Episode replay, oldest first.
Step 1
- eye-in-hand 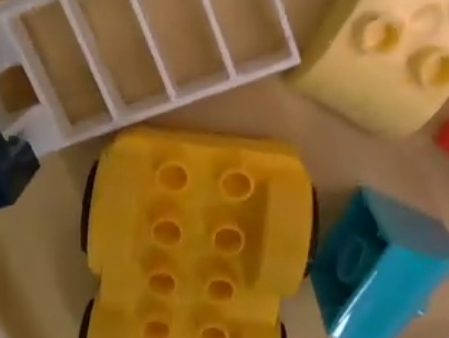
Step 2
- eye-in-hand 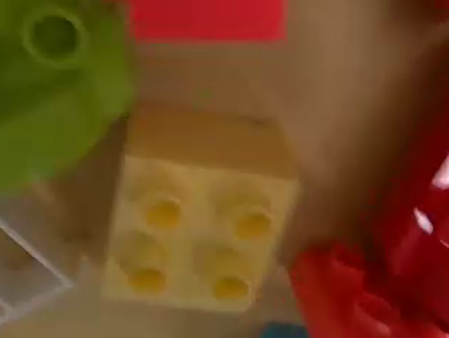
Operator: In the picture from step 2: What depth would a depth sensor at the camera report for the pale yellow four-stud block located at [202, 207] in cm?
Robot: ~10 centimetres
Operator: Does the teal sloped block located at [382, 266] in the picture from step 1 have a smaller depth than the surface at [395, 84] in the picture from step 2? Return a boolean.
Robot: false
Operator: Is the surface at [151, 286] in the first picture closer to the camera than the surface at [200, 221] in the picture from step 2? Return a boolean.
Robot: false
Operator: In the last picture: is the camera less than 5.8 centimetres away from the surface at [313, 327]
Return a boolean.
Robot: false
